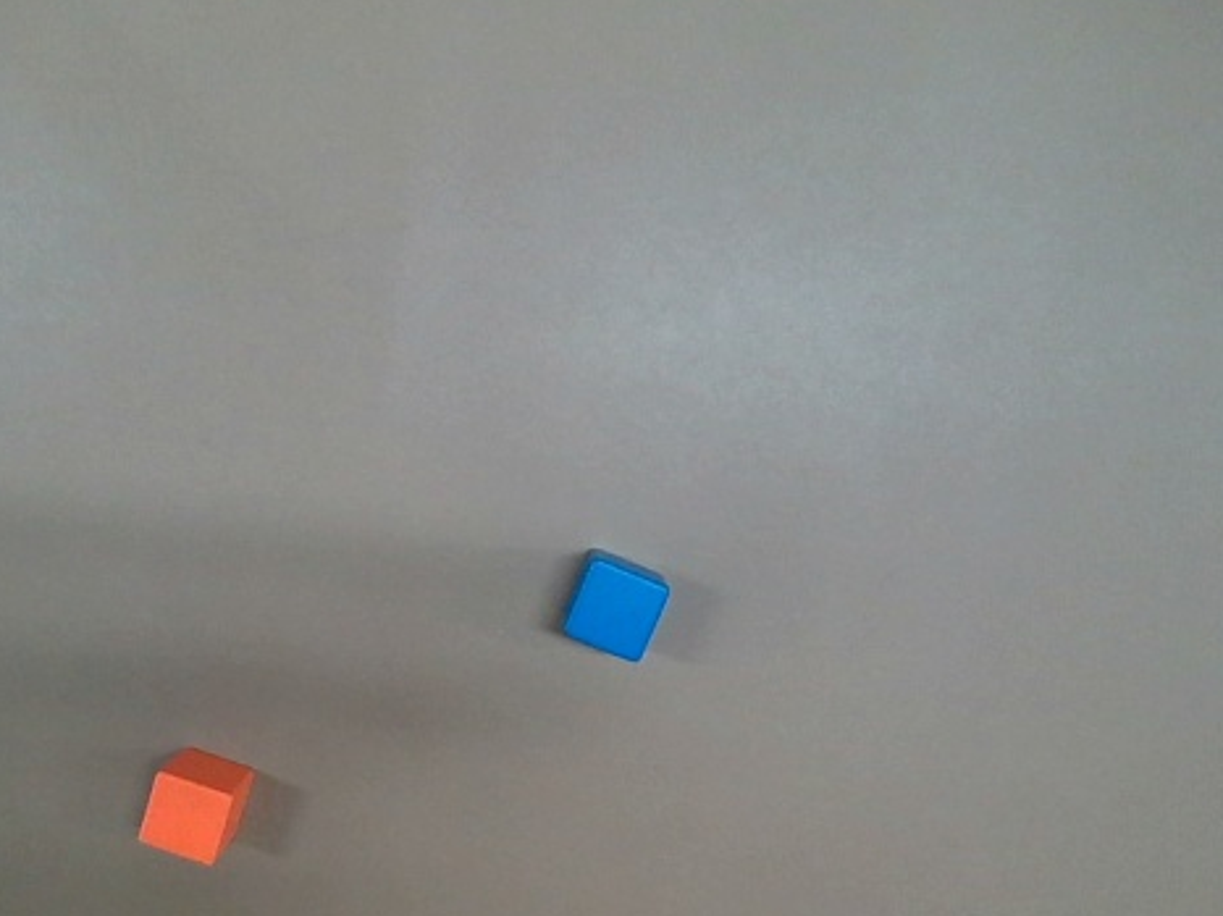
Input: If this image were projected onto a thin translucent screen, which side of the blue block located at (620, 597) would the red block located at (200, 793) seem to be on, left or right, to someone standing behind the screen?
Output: Right.
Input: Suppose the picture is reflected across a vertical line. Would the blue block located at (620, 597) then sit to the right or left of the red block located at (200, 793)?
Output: Left.
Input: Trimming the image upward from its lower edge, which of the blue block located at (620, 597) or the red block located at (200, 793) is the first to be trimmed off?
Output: The red block.
